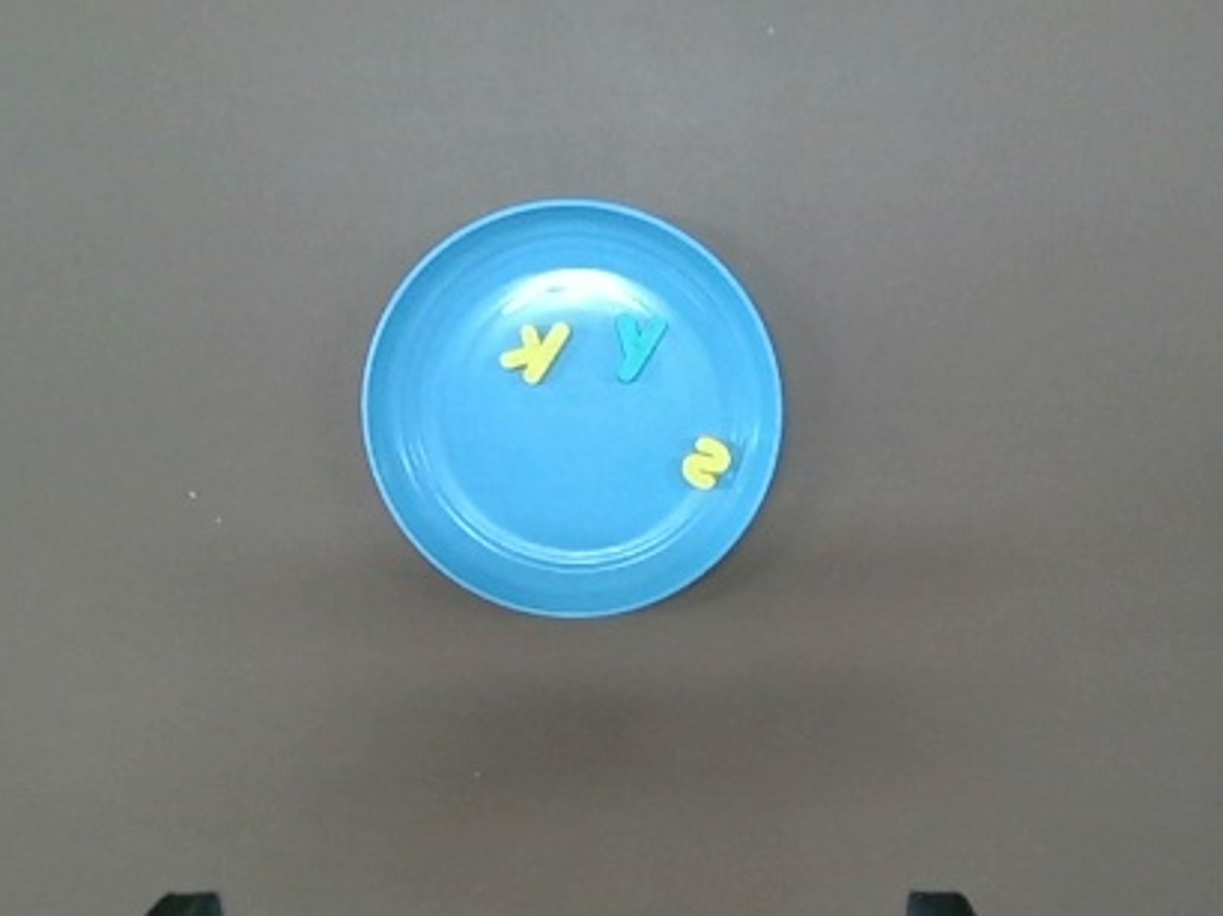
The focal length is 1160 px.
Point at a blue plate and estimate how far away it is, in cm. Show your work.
Position in the image: (568, 392)
Edges: (365, 408), (780, 408)
Size in pixels = 780 - 365 = 415 px
True size ~ 19.6 cm
Depth = focal length * true size / size in pixels = 1160 * 19.6 / 415 = 54.8 cm
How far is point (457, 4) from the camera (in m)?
0.539
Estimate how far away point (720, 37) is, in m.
0.541
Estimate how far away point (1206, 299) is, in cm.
55.8
